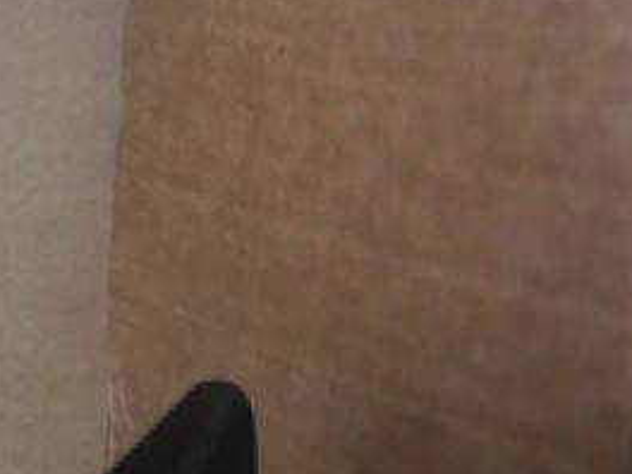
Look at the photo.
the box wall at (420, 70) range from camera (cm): 14.1
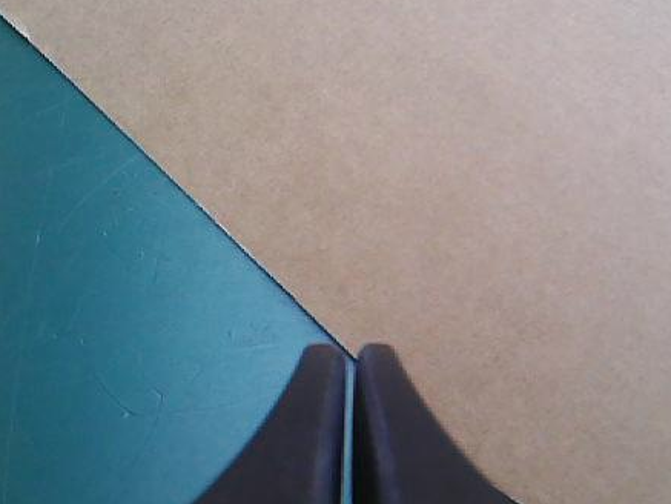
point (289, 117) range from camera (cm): 23.7
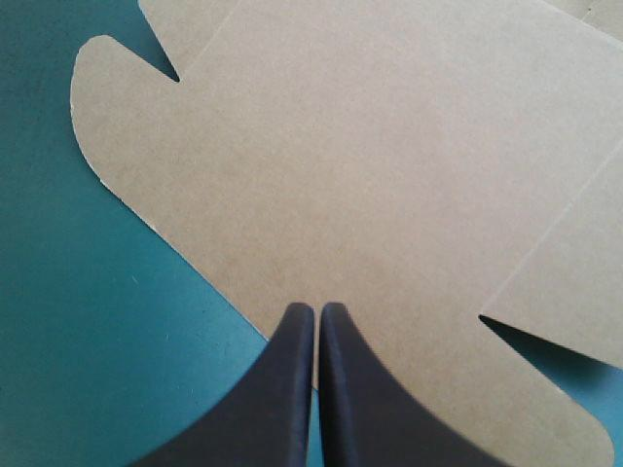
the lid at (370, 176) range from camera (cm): 31.3
